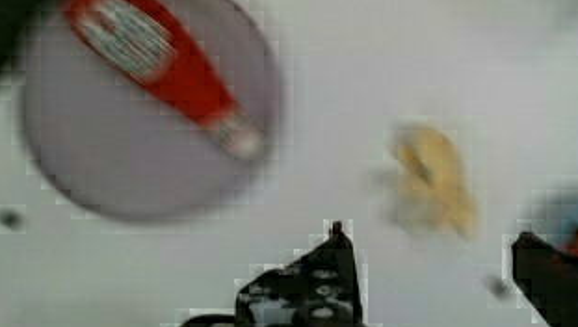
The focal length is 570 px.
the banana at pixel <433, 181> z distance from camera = 559 mm.
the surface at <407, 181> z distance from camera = 562 mm.
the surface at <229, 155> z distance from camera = 560 mm.
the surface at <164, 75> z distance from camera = 519 mm.
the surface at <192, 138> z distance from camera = 558 mm.
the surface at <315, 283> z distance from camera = 128 mm.
